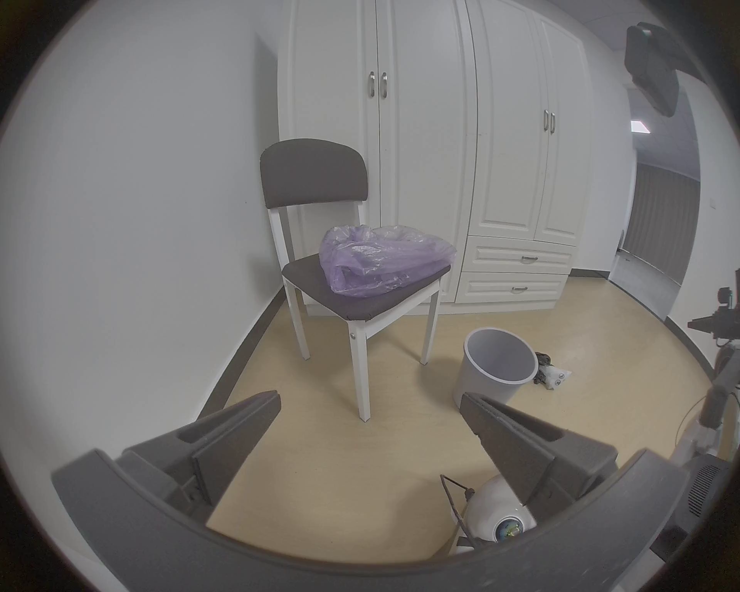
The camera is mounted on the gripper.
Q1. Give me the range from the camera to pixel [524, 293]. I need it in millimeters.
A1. It's about 983 mm away.

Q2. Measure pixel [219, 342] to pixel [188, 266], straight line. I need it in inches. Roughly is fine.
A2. That's roughly 12 in.

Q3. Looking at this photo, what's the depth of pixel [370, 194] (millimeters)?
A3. About 753 mm from the camera.

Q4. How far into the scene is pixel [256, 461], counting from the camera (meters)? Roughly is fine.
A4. Approximately 0.44 m.

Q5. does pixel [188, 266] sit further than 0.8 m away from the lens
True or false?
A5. False

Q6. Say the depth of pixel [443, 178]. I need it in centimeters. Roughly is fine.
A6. Maybe 71 cm.

